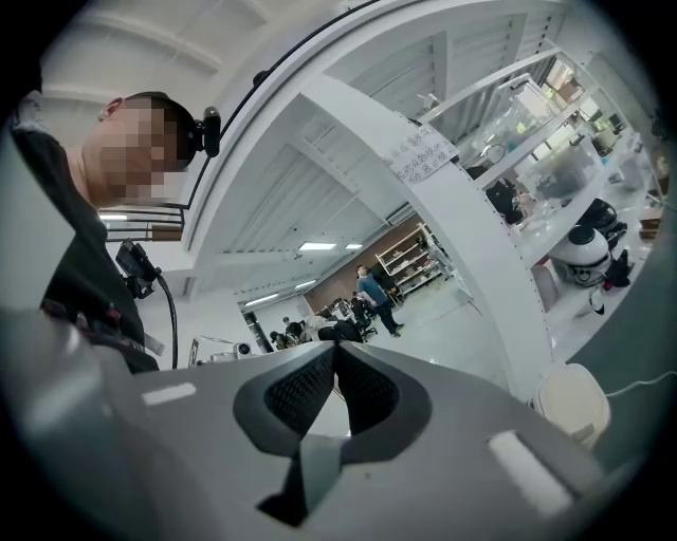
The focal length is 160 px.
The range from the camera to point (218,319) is 293 cm.
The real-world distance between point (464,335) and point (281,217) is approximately 341 cm.
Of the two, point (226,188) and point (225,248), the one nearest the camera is point (226,188).
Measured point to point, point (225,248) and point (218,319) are 178 cm apart.
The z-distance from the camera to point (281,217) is 247 cm.
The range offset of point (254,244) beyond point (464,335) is 75 cm.
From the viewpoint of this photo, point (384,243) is 498 cm away.
